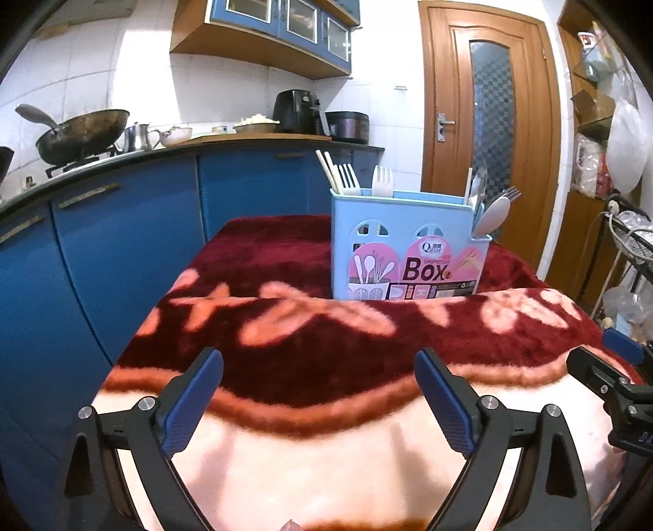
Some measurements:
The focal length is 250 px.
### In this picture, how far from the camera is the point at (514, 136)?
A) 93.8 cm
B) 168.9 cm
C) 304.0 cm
A) 93.8 cm

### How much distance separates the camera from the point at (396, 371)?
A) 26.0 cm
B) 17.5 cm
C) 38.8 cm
B) 17.5 cm

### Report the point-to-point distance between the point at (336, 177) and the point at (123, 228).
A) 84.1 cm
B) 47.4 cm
B) 47.4 cm

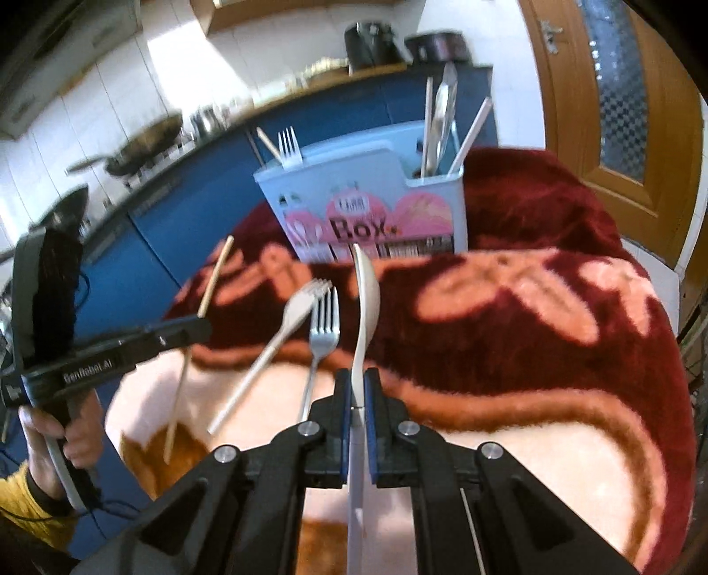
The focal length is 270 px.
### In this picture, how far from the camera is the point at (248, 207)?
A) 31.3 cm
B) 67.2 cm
B) 67.2 cm

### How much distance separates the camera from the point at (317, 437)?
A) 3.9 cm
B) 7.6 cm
B) 7.6 cm

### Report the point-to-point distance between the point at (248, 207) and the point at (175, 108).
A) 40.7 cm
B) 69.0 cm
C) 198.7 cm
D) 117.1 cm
B) 69.0 cm

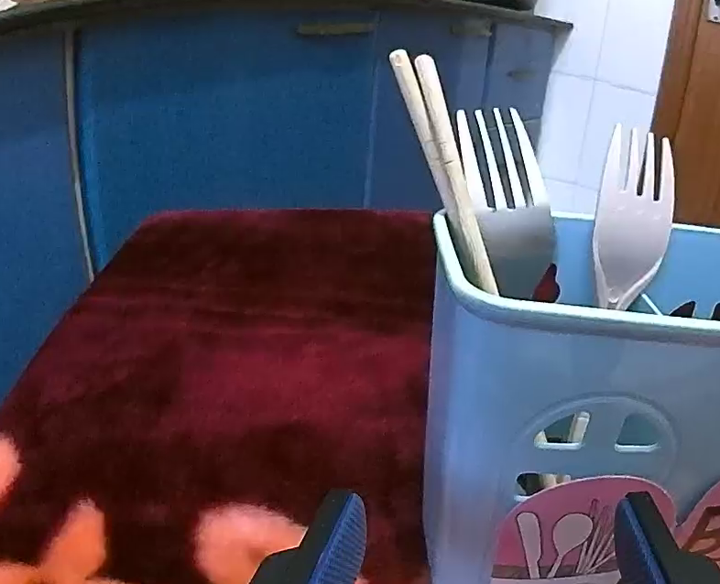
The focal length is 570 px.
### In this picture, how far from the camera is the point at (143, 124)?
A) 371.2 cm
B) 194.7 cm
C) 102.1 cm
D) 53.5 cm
D) 53.5 cm

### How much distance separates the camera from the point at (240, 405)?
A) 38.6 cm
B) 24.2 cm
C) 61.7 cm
B) 24.2 cm

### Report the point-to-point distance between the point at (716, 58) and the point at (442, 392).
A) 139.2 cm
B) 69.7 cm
A) 139.2 cm

